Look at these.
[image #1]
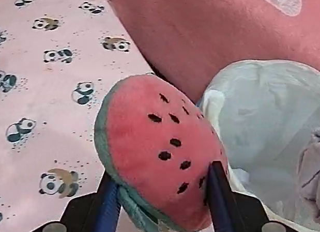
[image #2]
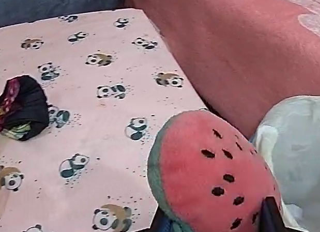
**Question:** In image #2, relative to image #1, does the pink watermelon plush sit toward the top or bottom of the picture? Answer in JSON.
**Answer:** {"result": "bottom"}

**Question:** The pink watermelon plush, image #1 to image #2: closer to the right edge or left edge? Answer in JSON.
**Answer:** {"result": "right edge"}

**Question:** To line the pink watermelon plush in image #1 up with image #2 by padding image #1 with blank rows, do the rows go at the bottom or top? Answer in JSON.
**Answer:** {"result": "top"}

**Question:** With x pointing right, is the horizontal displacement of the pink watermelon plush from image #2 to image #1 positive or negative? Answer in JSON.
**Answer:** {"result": "negative"}

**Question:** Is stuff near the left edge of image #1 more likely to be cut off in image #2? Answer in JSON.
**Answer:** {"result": "no"}

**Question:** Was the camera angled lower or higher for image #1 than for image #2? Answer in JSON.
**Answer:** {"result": "lower"}

